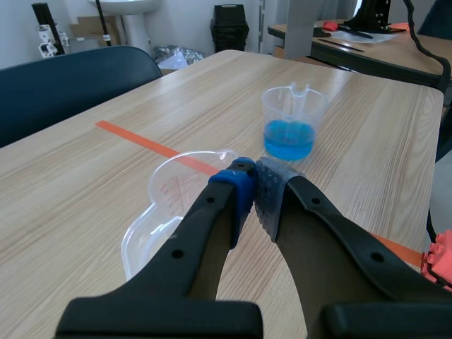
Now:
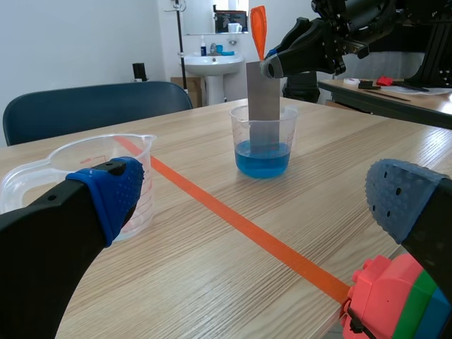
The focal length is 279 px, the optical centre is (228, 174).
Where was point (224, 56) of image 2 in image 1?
out of view
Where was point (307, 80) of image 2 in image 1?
[235, 16]
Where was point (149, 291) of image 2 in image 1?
[283, 296]
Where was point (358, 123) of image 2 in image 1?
[333, 82]
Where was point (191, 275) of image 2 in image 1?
hidden
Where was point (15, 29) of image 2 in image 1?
out of view
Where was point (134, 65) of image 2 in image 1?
[35, 6]
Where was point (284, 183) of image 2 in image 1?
[315, 162]
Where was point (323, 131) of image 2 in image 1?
hidden
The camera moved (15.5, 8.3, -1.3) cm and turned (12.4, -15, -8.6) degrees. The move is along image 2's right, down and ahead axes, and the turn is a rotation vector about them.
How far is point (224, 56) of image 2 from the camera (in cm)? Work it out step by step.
Match in image 1: out of view, so can't triangulate
Estimated depth ≈ 263.2 cm
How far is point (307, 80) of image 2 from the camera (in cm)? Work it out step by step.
Match in image 1: (235, 16)
Lens distortion: small
Without the rotation = (235, 16) rotated by (-12.4, 15, 8.6) degrees = (325, 90)
Disparity in x = 325 − 307 = 18 px
Pixels from centre = 325 − 228 = 97 px
Depth = (focal length × move right − pixels from centre × move ahead) / disparity = (279 × 15.5 − 97 × (-1.3)) / 18 = (4324.5 − (-126.1)) / 18 = 4450.6 / 18 = 247.3 cm
